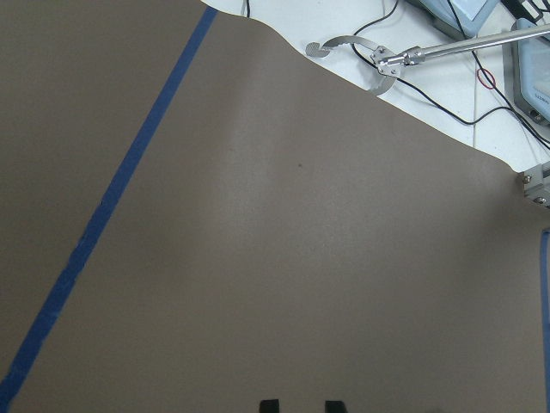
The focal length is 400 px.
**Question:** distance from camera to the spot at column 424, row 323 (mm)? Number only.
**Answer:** 324

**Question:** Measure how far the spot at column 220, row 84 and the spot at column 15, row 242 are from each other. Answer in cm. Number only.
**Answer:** 19.0

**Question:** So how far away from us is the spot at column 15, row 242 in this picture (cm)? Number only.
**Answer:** 23.5

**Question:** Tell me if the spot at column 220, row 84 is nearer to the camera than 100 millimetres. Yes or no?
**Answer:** no

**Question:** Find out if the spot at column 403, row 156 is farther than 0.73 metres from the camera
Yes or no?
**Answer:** no

